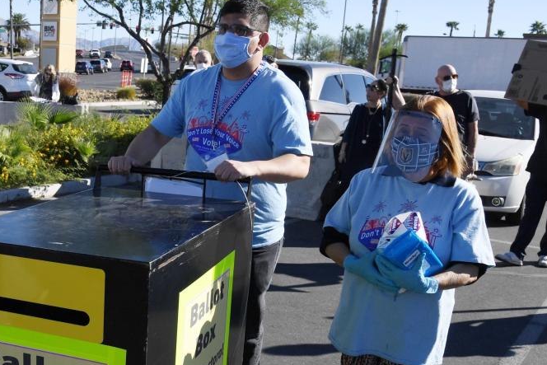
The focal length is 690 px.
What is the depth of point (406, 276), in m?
2.359
